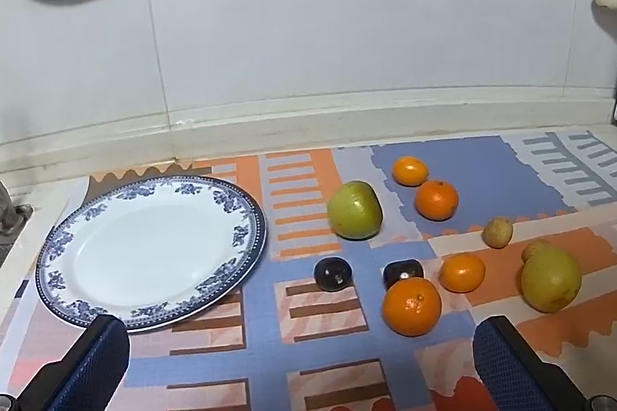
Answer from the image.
(1) Would pushing the large yellow-green fruit at (553, 273) to the left, as seen from the camera, move it toward the green apple at (353, 208)? Return JSON.
Solution: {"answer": "yes"}
(2) To touch the green apple at (353, 208) and then the large yellow-green fruit at (553, 273), should the gripper travel to the right or left? Return JSON.
Solution: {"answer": "right"}
(3) After turning the picture upside down, would the large yellow-green fruit at (553, 273) end up nearer the bottom edge than the green apple at (353, 208)? Return JSON.
Solution: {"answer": "no"}
